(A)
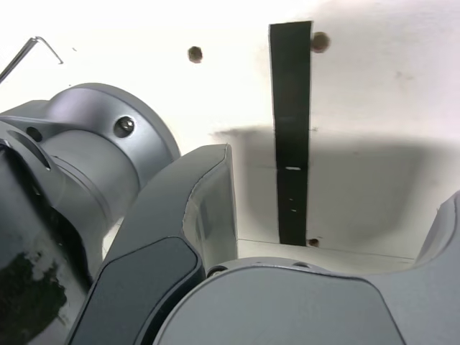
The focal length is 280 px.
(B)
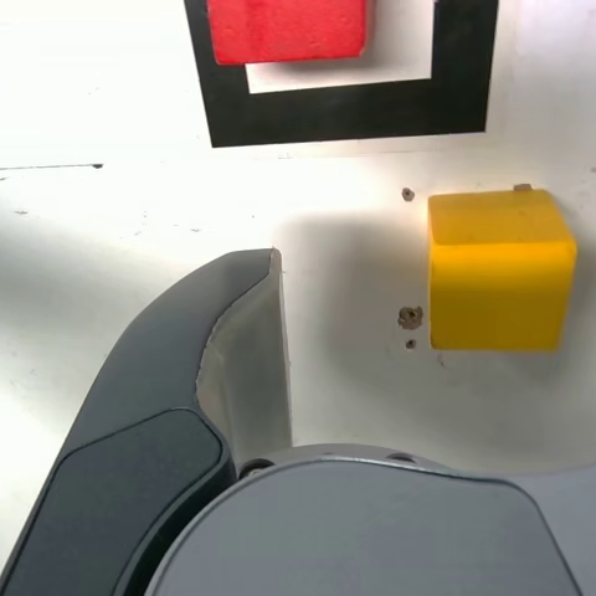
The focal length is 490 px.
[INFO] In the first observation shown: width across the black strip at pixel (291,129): 1.9 centimeters.
